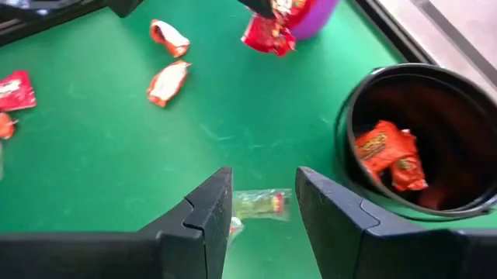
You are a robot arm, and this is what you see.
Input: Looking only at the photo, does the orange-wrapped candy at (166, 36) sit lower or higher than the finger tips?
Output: higher
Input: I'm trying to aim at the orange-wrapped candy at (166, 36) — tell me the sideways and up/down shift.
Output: left by 5.4in, up by 2.6in
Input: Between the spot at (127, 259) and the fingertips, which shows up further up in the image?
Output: the fingertips
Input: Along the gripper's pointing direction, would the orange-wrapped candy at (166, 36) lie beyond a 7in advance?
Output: yes
